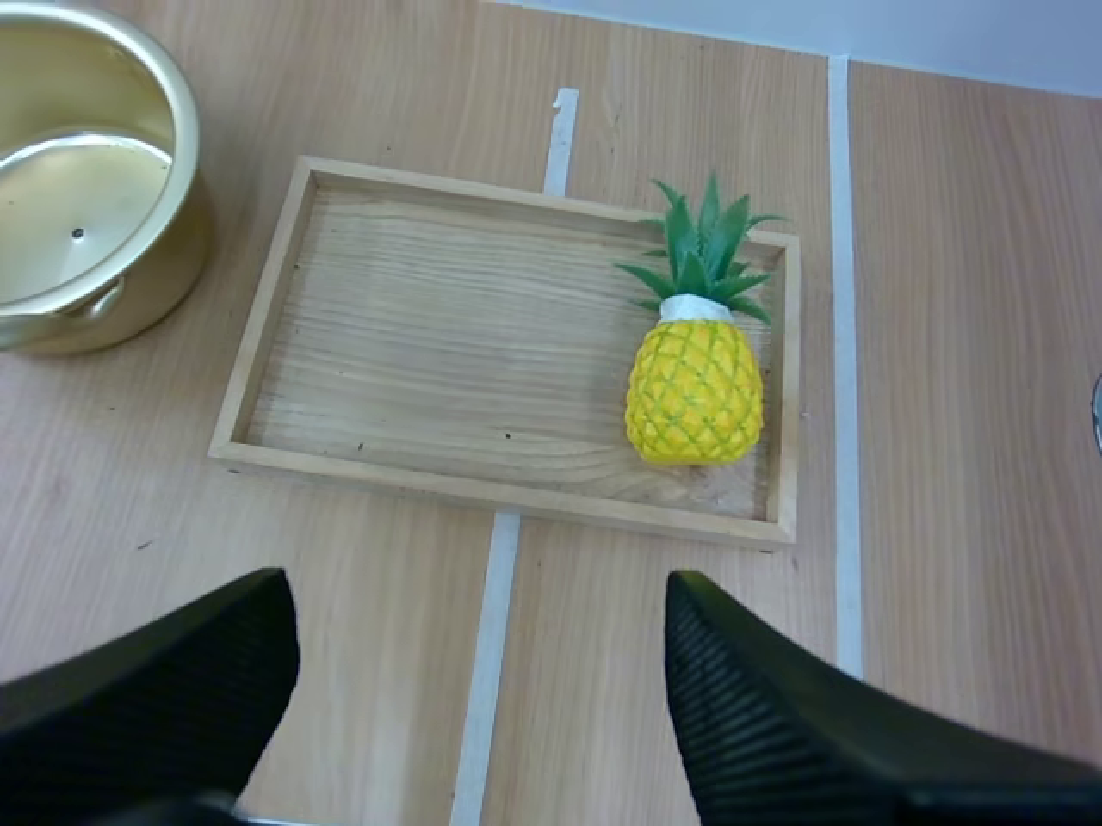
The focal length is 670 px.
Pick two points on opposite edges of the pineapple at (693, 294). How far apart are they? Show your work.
Physical size ≈ 12.0 cm
Endpoints: (677, 462), (704, 195)
Size in pixels = √((704 − 677)² + (462 − 195)²) = 268 px
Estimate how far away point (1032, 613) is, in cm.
32.0
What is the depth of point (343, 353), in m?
0.322
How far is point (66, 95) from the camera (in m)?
0.324
